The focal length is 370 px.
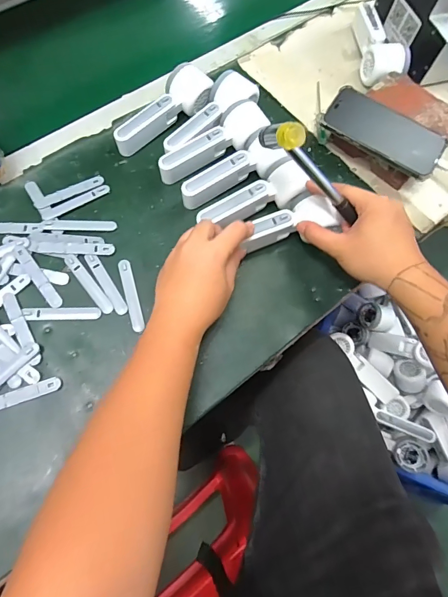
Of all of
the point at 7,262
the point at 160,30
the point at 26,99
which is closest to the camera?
the point at 7,262

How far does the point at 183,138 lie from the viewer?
490 millimetres

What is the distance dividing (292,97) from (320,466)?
1.766 ft

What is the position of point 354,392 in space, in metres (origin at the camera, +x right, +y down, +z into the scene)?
(0.178, 0.128, 0.535)

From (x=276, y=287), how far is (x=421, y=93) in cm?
36.8

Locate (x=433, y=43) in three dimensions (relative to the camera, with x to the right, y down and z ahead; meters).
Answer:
(0.311, -0.380, 0.543)

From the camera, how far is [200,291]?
38.1 centimetres

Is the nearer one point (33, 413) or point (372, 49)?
point (33, 413)

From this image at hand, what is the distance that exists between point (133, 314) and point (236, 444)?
779 mm

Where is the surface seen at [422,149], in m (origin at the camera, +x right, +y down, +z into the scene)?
(0.264, -0.200, 0.497)

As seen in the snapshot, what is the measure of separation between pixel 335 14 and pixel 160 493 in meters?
0.780

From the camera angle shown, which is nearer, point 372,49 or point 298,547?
point 298,547

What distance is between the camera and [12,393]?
1.333 ft

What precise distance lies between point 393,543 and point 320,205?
0.382 m

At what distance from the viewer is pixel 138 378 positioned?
30.7cm

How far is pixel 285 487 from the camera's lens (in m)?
0.494

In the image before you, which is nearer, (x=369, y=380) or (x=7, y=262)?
(x=7, y=262)

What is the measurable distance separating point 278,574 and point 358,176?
0.512m

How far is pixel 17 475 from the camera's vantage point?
0.387 meters

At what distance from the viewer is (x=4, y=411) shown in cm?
40.0

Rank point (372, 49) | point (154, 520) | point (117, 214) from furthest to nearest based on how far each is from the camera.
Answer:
point (372, 49)
point (117, 214)
point (154, 520)

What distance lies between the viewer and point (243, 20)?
6.149ft

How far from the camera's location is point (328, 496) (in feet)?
1.530
